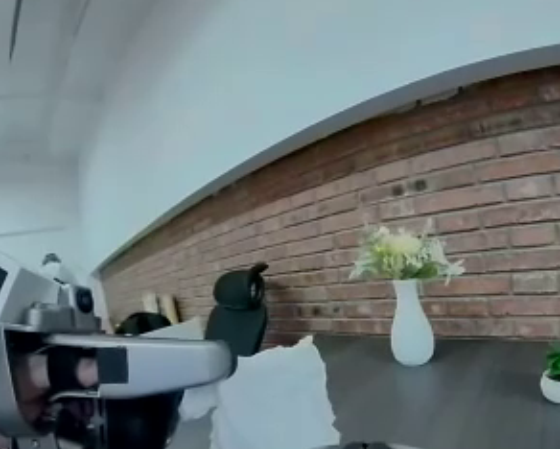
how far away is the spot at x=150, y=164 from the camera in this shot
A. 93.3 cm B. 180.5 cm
B
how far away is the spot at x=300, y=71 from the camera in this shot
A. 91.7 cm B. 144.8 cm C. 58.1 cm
A
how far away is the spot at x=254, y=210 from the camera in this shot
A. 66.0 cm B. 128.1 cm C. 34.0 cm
B
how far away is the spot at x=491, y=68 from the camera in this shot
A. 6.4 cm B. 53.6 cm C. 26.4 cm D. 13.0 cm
B
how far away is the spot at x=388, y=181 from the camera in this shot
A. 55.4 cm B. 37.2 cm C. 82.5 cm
C
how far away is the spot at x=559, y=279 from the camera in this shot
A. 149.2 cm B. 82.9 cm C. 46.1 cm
C
